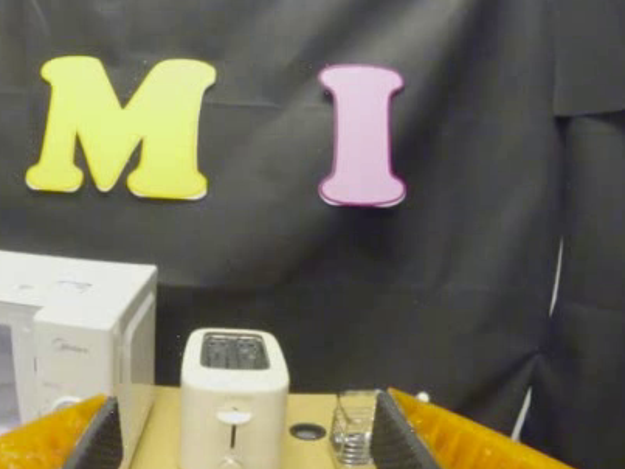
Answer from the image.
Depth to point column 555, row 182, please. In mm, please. Approximately 975 millimeters.
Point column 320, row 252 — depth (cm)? 94.7 centimeters or so.
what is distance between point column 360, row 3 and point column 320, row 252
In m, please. About 0.583 meters, straight-line.
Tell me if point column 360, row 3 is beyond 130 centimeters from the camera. No
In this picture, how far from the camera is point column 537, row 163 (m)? It's about 0.975 meters away.
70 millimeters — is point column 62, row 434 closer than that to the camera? No
